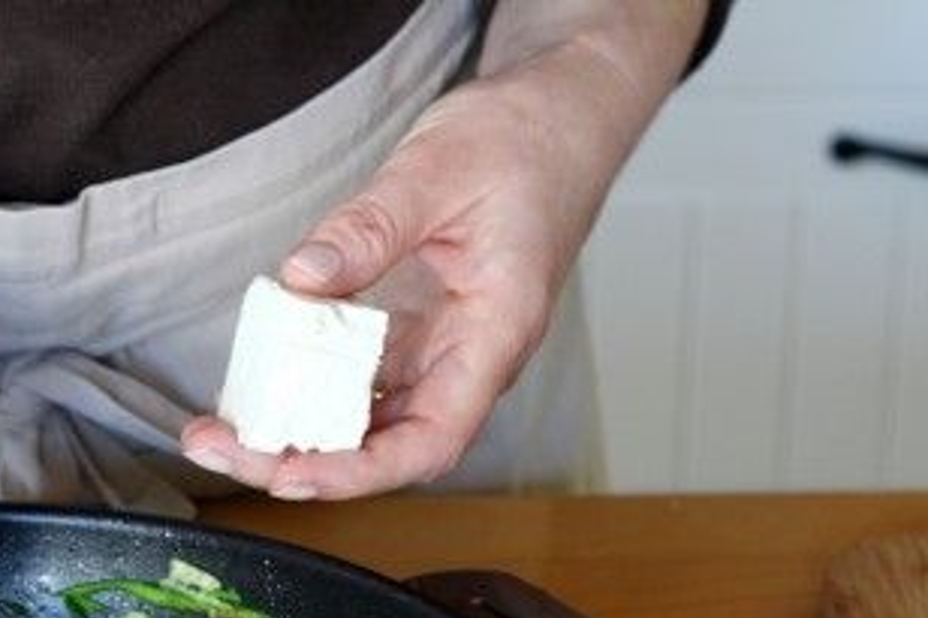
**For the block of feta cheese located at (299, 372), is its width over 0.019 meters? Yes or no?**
Yes

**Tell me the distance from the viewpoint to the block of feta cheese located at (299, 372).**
1.078 meters

